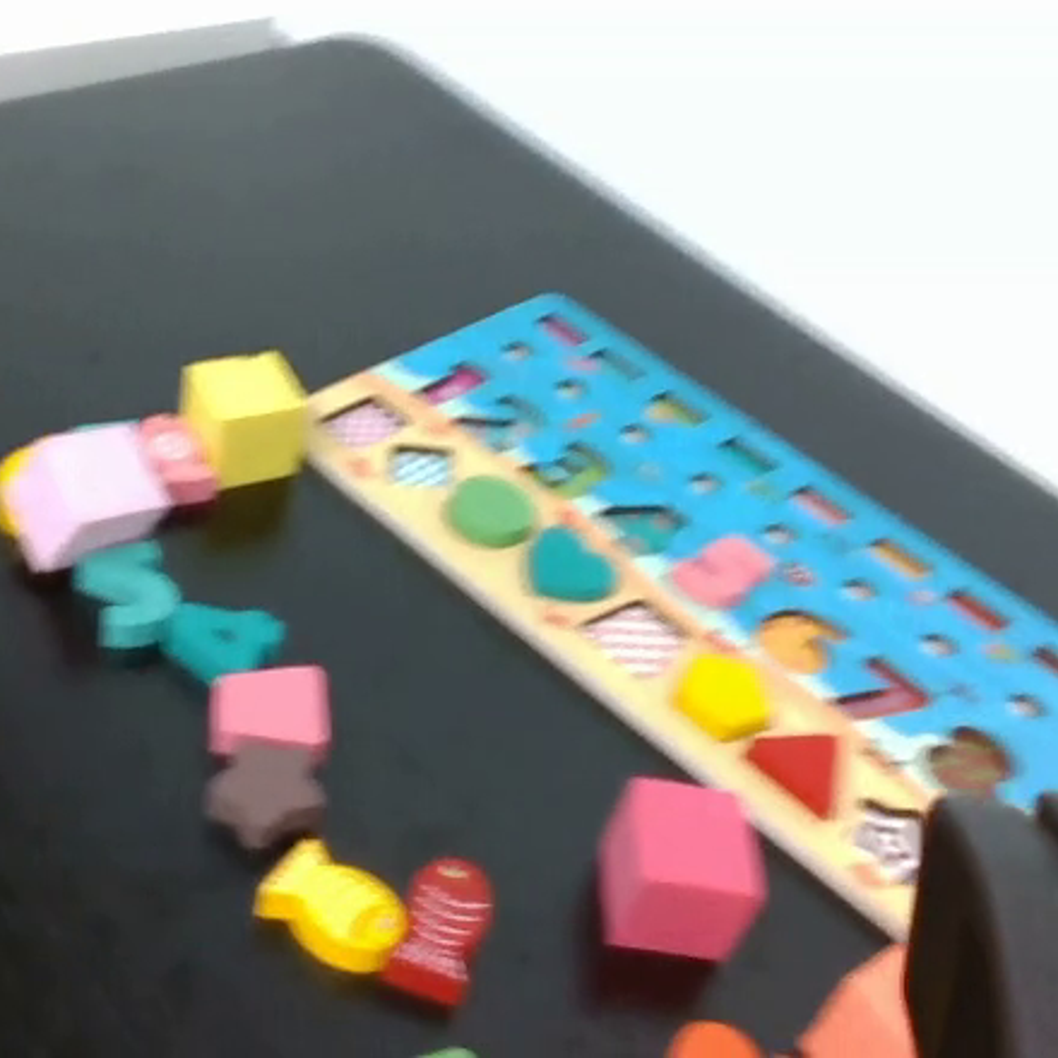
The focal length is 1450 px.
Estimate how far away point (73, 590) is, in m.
0.489
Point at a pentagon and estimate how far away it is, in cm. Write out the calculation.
Position in the image: (720, 691)
Endpoints: (674, 697), (765, 697)
Span in pixels = 765 - 674 = 91 px
Physical span: about 3.2 cm
Depth = focal length * physical span / span in pixels = 1450 * 3.2 / 91 = 51.0 cm
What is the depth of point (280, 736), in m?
0.444
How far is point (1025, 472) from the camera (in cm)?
64.3
